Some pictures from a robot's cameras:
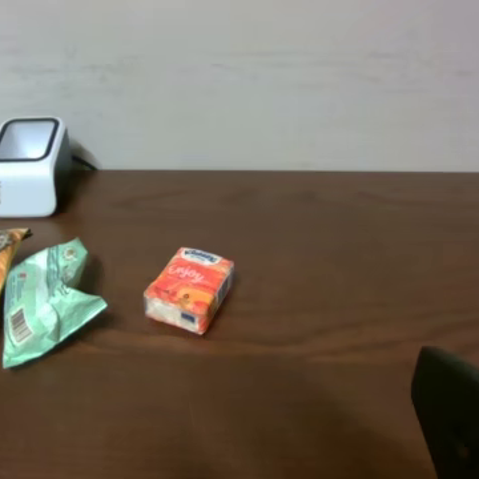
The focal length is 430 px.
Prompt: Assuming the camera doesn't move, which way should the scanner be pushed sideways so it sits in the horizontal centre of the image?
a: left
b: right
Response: b

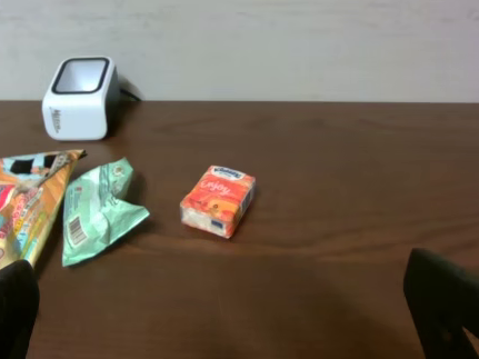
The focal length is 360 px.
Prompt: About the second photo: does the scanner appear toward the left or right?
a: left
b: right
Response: a

